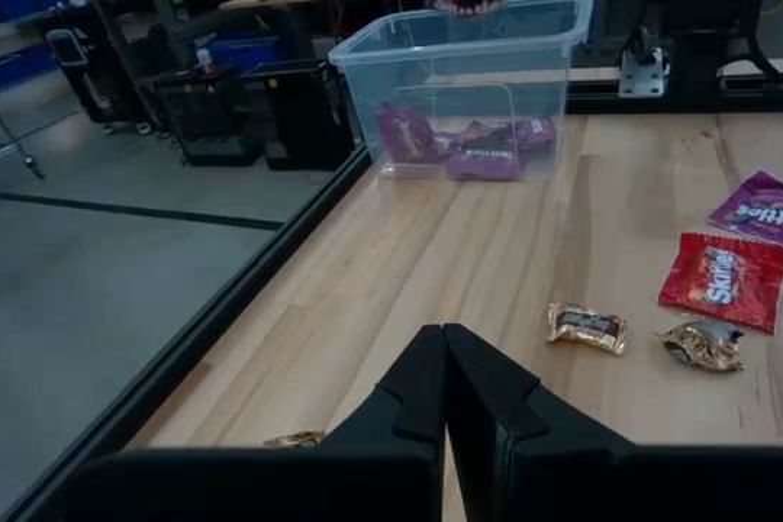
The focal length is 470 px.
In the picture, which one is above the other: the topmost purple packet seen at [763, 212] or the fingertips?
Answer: the topmost purple packet seen at [763, 212]
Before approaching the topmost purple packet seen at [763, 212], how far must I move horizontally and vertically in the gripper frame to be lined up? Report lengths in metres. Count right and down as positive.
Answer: (0.298, 0.036)
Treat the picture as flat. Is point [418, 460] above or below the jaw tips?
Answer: below
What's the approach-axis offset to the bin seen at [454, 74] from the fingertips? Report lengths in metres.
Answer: 0.395
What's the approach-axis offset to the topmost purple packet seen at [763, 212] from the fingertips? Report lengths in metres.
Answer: 0.285
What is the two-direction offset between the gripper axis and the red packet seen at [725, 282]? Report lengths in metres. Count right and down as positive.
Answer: (0.224, 0.068)
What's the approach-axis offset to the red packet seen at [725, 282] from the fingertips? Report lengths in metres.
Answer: 0.210
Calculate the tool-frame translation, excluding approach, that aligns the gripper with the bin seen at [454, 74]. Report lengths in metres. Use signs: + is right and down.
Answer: (0.047, -0.074)
